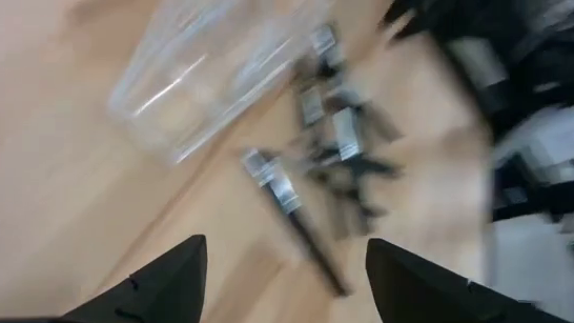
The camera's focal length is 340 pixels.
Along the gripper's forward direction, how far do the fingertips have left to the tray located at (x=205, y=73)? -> 15.1 cm
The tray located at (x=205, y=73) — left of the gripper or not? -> Yes
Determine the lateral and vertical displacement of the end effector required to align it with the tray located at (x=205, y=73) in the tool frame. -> Left: 4.8 cm; up: 5.3 cm
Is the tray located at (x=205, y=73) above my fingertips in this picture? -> Yes
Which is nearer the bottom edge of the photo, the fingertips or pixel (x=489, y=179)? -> The fingertips
